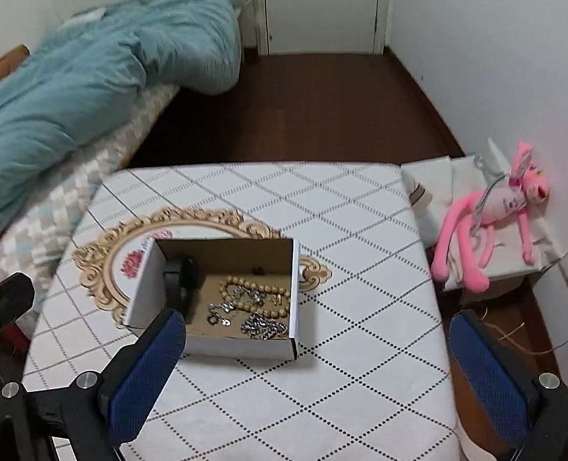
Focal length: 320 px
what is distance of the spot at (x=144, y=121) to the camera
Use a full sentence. The spot at (x=144, y=121) lies at roughly 77.1 centimeters from the camera.
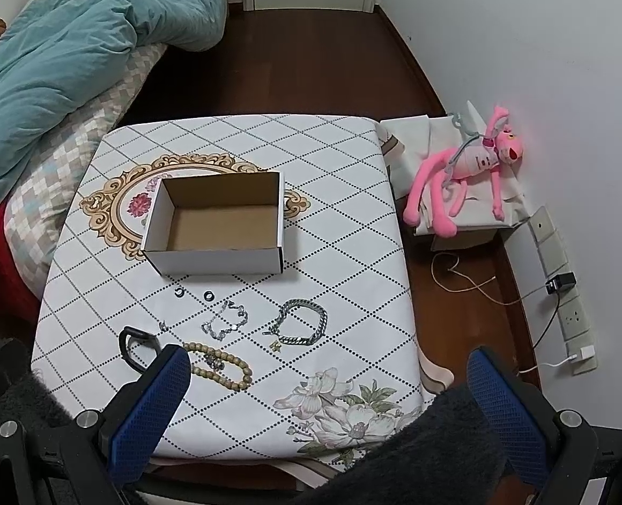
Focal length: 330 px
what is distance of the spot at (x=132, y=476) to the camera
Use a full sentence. The spot at (x=132, y=476) lies at roughly 6.3 centimeters from the camera.
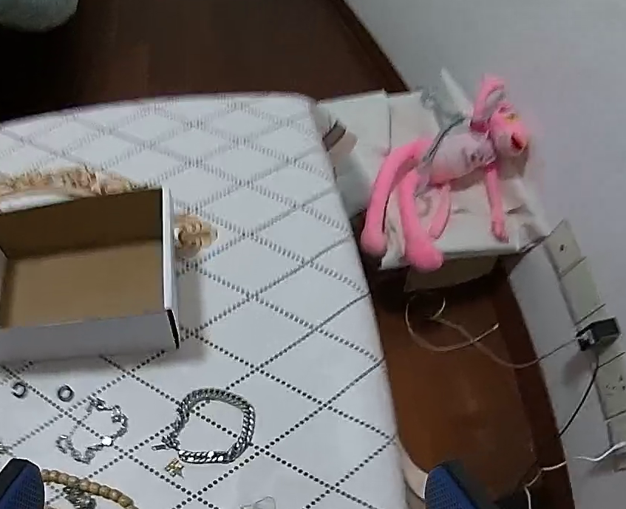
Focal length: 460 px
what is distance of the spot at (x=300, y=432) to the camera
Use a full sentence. The spot at (x=300, y=432) lies at roughly 34.0 centimeters from the camera.
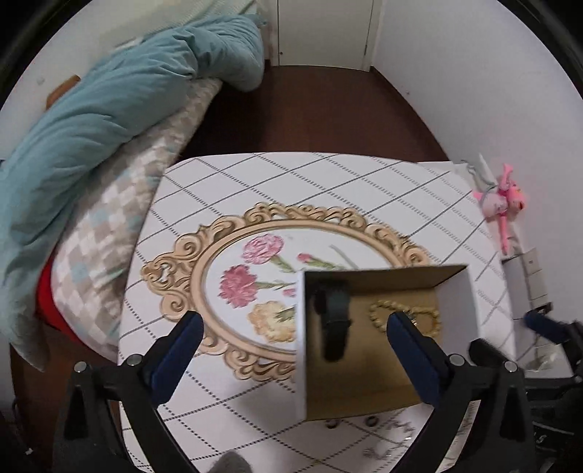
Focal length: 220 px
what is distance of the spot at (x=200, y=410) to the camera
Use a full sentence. The spot at (x=200, y=410) lies at roughly 17.6 centimeters from the camera.
